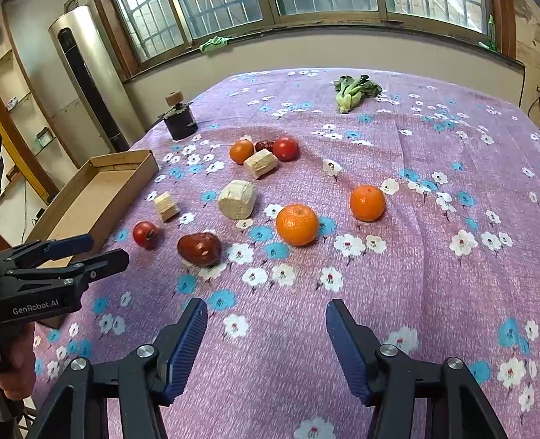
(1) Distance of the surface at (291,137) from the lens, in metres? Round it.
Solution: approximately 0.30 m
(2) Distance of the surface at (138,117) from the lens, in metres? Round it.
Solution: approximately 1.73 m
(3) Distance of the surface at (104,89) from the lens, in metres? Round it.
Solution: approximately 1.35 m
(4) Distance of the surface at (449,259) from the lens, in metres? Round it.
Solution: approximately 0.16 m
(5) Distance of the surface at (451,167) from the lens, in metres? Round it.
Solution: approximately 0.23 m
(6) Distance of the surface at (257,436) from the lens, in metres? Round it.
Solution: approximately 0.11 m
